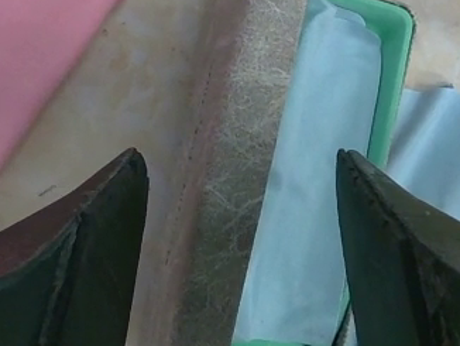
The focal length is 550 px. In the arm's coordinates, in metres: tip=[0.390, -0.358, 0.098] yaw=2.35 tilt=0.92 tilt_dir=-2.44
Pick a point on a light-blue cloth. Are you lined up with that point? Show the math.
Light-blue cloth: at (446, 144)
Going straight down, the gripper lands at: (242, 166)
Offset right in the image ≈ 0.095 m
Offset up in the image ≈ 0.001 m
Image right, in the arm's axes = (cos(yaw), sin(yaw)) = (cos(2.35), sin(2.35)) = (-0.703, 0.711)
Image up, in the arm's axes = (-sin(yaw), cos(yaw)) = (-0.711, -0.703)
Move = offset right * image right + offset up * image up = 0.095 * (-0.703, 0.711) + 0.001 * (-0.711, -0.703) = (-0.067, 0.067) m
Goal = tip + move = (0.390, -0.358) + (-0.067, 0.067) = (0.323, -0.291) m
Length of the move = sqrt((-0.067)^2 + 0.067^2) = 0.095 m
Lined up (within 0.02 m)? 0.095 >= 0.02, so no
